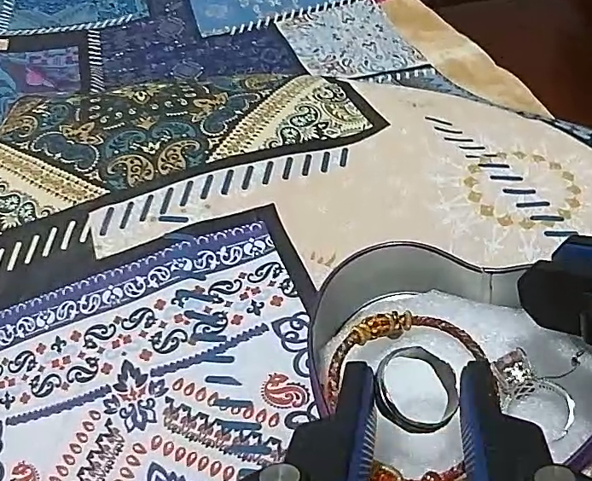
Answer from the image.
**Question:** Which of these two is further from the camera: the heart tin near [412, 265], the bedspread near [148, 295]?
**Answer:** the bedspread

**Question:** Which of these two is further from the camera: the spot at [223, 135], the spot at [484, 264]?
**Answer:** the spot at [223, 135]

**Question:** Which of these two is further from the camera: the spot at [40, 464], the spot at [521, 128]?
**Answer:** the spot at [521, 128]

